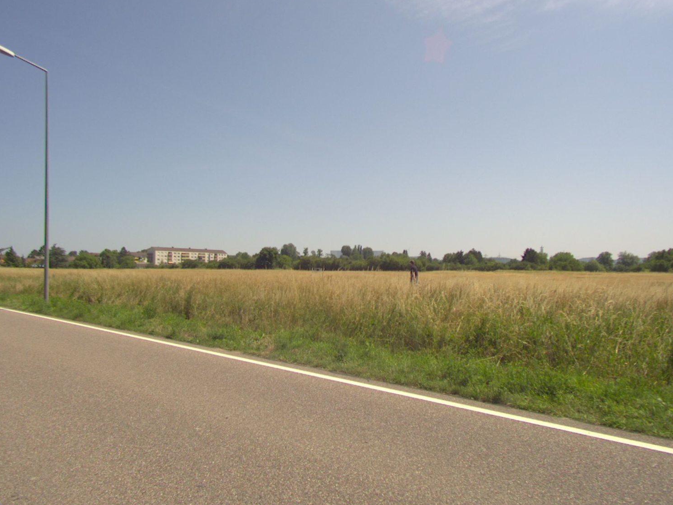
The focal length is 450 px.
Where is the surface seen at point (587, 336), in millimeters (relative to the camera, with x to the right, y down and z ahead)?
(3311, 1075, 6045)

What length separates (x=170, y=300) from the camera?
12446mm

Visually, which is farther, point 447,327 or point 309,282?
point 309,282

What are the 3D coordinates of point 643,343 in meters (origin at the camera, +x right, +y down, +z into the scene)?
(4.00, 1.16, 6.00)

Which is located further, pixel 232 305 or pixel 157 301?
pixel 157 301

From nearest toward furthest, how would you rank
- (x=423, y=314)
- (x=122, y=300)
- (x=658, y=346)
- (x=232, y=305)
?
(x=658, y=346)
(x=423, y=314)
(x=232, y=305)
(x=122, y=300)

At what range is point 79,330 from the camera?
34.4 feet

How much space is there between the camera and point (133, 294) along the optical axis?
49.6ft

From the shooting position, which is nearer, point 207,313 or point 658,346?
point 658,346

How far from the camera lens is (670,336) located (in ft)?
20.2

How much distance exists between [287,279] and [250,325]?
4.88m

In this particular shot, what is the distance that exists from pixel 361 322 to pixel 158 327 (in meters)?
5.11

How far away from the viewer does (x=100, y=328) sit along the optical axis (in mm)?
10755

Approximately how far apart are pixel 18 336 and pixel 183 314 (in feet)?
11.7

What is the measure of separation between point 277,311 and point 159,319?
12.6ft

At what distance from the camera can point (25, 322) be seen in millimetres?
12081

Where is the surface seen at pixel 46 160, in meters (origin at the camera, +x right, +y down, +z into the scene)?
(-10.40, -3.20, 16.00)

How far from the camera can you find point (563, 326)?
6.64 meters

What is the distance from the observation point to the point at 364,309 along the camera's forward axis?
9380mm

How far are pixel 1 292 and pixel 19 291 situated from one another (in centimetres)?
201

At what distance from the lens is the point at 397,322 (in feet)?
25.7

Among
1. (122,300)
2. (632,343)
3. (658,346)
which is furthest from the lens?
(122,300)

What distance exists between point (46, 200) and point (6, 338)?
330 inches
